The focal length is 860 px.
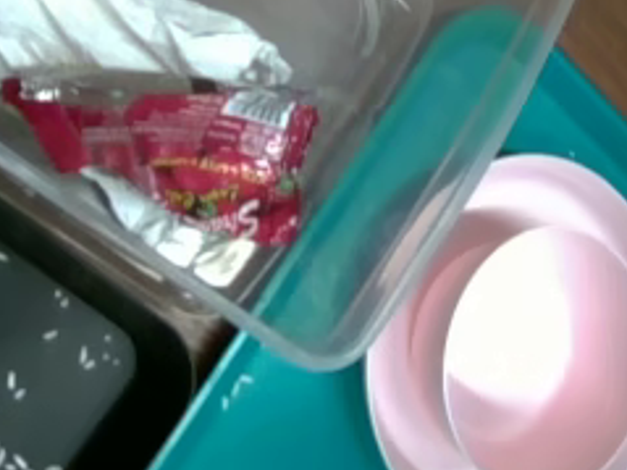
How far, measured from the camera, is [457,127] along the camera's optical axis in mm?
308

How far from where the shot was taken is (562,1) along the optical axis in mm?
302

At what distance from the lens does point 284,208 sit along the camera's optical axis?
13.44 inches

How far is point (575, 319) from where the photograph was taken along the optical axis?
436 mm

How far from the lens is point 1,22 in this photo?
0.281 m

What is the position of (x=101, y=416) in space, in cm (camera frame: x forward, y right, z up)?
(34.1, -8.0, -6.8)

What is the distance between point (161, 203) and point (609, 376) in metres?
0.260

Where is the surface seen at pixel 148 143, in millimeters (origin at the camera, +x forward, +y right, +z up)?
(296, -56, 32)

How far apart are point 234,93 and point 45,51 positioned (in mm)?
64

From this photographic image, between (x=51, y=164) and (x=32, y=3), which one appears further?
(x=51, y=164)

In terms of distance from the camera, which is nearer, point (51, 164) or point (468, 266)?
point (51, 164)

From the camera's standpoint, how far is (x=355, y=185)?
0.371 metres

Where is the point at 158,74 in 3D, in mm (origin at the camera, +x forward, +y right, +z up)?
(296, -53, 55)

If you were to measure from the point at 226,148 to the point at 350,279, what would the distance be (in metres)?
0.066

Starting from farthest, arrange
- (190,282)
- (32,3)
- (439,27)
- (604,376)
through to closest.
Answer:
1. (604,376)
2. (439,27)
3. (190,282)
4. (32,3)

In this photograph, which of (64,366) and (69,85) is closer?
(69,85)

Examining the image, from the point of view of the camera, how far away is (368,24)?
382 mm

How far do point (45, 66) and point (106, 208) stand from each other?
5.9cm

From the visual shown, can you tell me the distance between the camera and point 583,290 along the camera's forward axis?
1.421 ft

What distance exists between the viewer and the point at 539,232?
0.414 metres

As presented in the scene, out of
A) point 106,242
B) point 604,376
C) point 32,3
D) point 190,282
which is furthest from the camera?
point 604,376

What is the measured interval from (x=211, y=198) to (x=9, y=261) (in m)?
0.077

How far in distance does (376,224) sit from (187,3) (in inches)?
4.40
